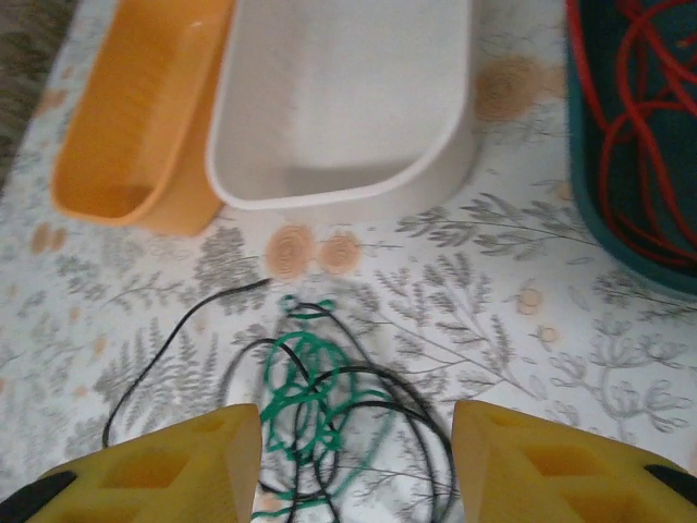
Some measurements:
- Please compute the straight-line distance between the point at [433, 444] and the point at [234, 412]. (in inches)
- It comes to 6.5 inches.
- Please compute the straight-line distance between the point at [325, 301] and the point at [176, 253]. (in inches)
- It comes to 6.2 inches.
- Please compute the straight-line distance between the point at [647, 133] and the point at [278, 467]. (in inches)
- It comes to 10.2 inches.
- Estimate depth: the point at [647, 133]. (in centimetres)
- Close to 17.0 centimetres.
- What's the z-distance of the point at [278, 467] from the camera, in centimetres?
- 26.1 centimetres.
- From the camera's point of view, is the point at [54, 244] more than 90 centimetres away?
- No
